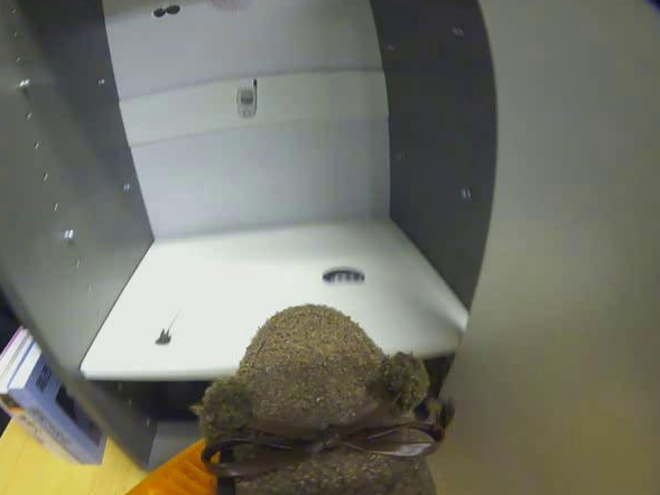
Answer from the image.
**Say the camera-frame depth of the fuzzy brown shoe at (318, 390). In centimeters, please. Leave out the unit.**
12.6

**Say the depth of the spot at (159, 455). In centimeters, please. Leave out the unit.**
32.8

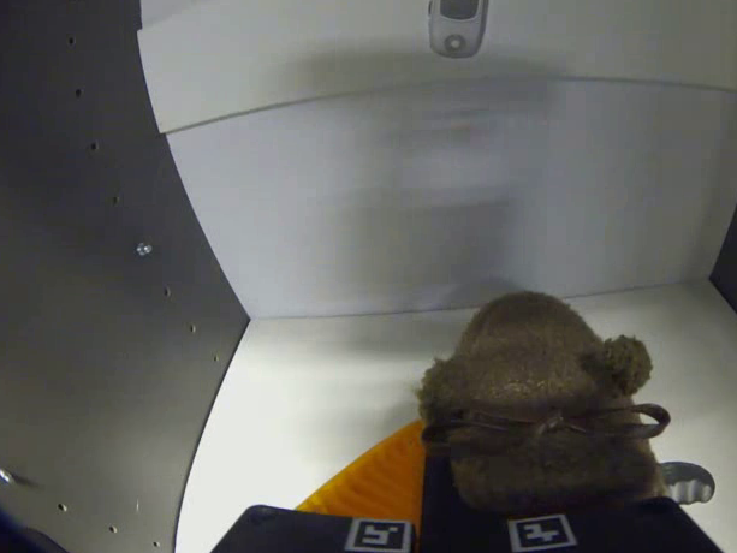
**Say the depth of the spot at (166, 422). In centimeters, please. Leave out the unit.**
17.7

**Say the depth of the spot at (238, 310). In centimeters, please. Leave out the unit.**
27.1

